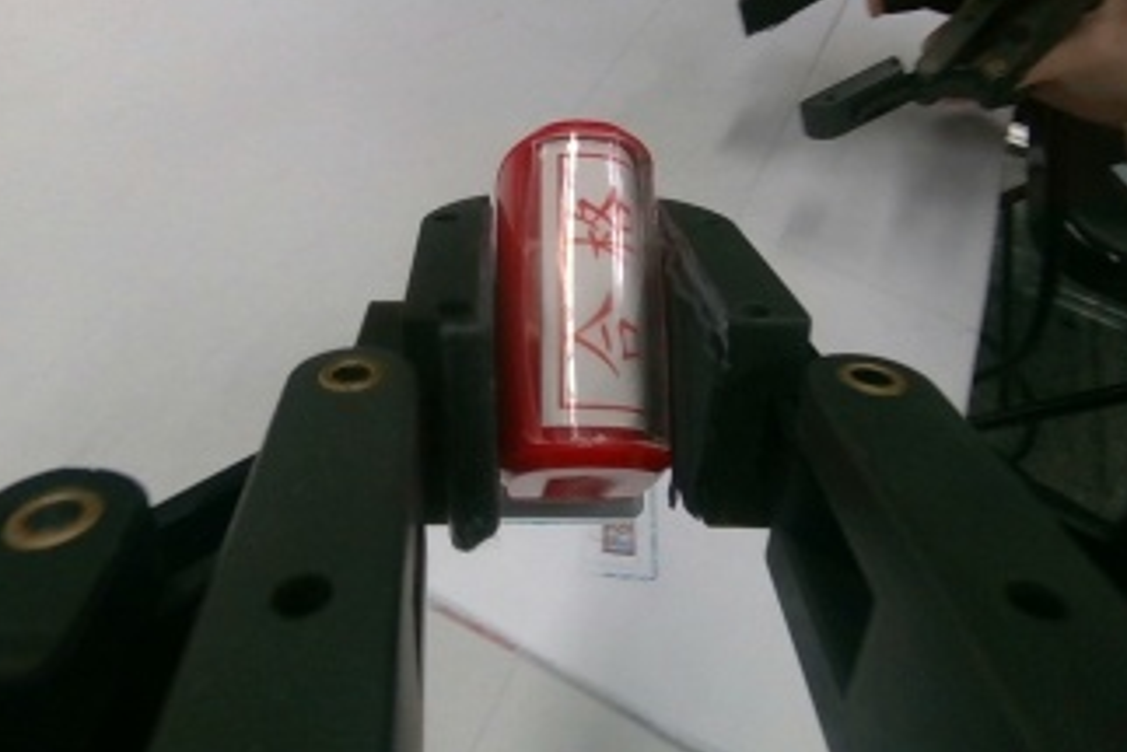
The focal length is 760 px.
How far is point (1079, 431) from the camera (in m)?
1.134
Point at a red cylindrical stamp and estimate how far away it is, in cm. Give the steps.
Location: (582, 358)
Edges: (572, 123), (586, 497)
Span in the image = √((586 − 572)² + (497 − 123)²) = 374 px
True span ≈ 5.1 cm
Depth = focal length × true span ÷ span in the image = 760 × 5.1 ÷ 374 = 10.4 cm
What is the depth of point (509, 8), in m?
0.418
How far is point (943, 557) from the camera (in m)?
0.056
